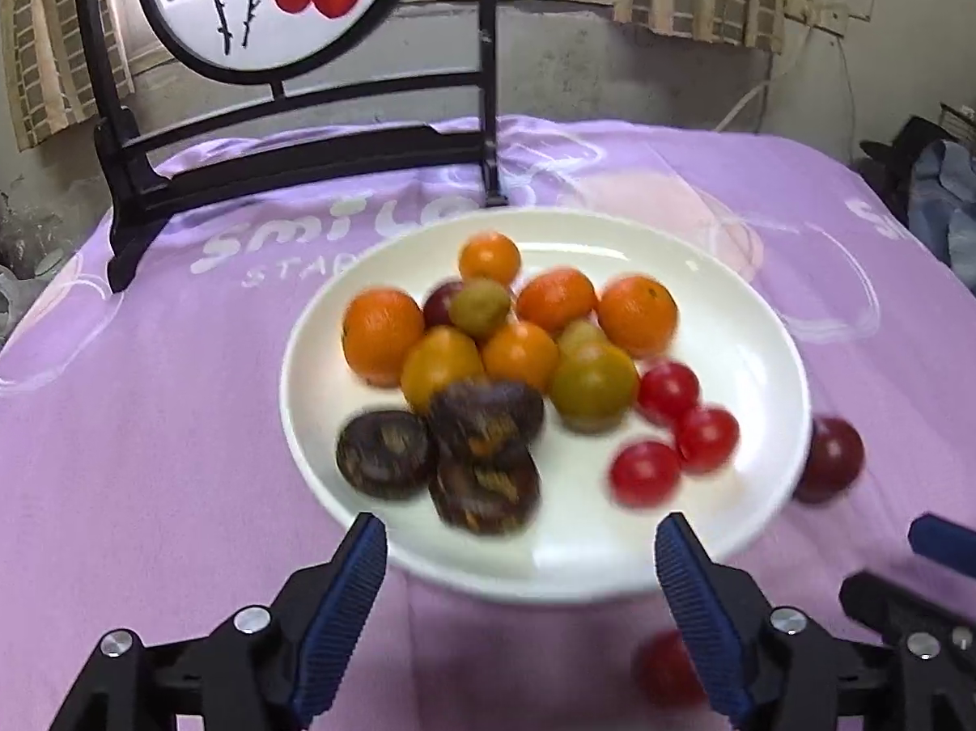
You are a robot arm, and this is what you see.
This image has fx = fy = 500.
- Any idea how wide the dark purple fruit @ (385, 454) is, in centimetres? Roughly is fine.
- 4 centimetres
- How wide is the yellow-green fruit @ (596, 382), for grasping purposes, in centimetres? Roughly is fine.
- 4 centimetres
